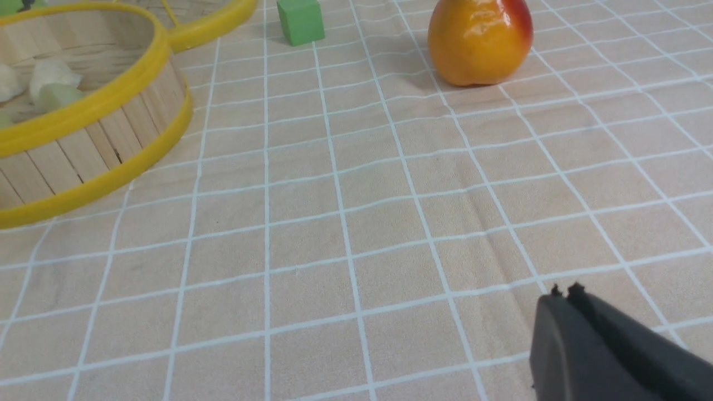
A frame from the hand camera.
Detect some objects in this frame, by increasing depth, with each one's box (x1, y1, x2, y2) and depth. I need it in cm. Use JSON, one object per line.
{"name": "yellow rimmed wooden basket", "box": [0, 2, 193, 228], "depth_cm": 35.7}
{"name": "pale green object", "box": [36, 83, 85, 112], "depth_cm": 36.9}
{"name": "red yellow apple", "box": [428, 0, 534, 86], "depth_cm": 37.6}
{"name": "pale green object", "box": [0, 110, 13, 129], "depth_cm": 39.0}
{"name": "white object", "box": [30, 58, 83, 106], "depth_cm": 40.3}
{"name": "white object", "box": [0, 64, 26, 102], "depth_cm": 41.9}

